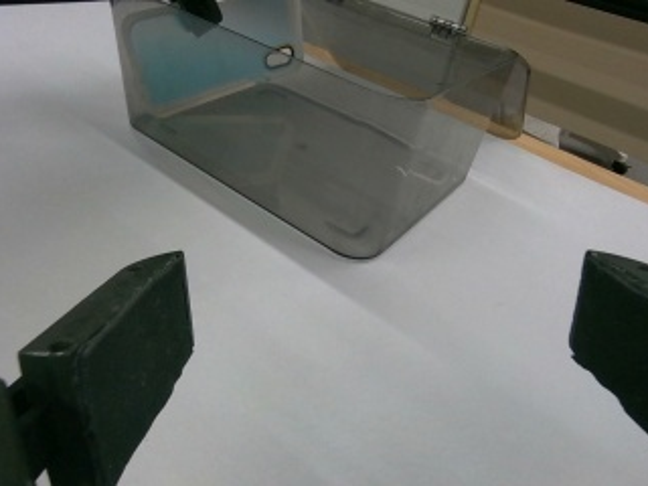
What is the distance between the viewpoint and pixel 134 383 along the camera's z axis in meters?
0.07

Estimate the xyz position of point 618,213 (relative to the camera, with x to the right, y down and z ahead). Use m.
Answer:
(0.237, -0.024, 0.341)

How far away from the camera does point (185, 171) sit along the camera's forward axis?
0.977 feet

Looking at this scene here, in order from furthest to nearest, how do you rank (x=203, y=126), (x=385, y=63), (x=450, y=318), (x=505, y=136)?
(x=505, y=136)
(x=385, y=63)
(x=203, y=126)
(x=450, y=318)

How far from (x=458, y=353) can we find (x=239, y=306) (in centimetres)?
10.9

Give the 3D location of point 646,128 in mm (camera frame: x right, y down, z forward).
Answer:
(883, -313, 1156)

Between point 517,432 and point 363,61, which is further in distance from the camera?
point 363,61

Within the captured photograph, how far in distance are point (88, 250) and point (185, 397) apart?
10.3 cm

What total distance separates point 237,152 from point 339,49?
17.8cm

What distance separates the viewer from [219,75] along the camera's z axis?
0.803 feet

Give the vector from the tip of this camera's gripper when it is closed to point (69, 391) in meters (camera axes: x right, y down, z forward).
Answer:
(-0.048, 0.012, -0.052)

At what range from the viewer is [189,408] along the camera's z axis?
0.17m

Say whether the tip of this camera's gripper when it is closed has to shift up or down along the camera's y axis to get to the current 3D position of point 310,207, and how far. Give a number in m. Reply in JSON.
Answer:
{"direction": "up", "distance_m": 0.029}

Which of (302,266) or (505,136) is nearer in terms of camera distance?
(302,266)

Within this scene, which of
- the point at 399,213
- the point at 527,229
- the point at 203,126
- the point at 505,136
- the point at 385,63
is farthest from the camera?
the point at 505,136

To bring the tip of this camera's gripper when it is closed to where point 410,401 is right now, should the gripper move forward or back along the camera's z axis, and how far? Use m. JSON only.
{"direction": "forward", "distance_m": 0.075}

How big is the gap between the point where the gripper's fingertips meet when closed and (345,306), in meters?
0.12

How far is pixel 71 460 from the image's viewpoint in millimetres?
64

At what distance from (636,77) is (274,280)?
1311mm

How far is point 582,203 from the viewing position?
0.35 metres

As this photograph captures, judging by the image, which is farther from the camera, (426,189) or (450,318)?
(426,189)

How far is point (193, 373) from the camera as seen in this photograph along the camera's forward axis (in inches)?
7.25

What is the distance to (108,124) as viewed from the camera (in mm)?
329

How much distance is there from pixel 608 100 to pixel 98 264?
138.6 cm

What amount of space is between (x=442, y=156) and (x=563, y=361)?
129 mm

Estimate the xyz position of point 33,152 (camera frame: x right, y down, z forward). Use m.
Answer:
(-0.186, -0.058, 0.289)

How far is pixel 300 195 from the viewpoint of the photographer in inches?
9.83
